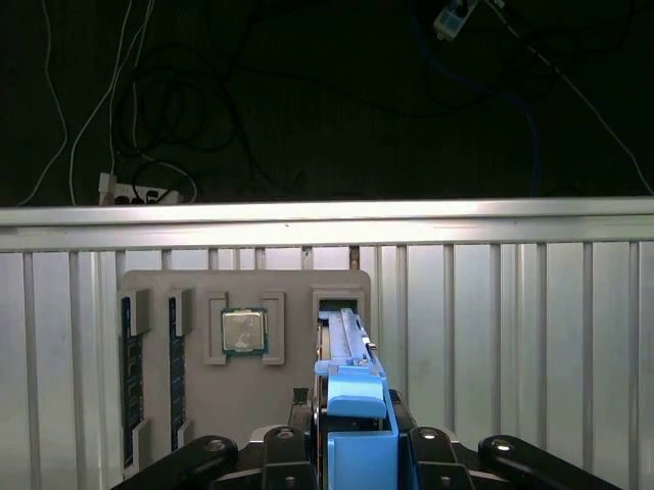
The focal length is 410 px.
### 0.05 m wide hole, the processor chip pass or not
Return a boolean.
True

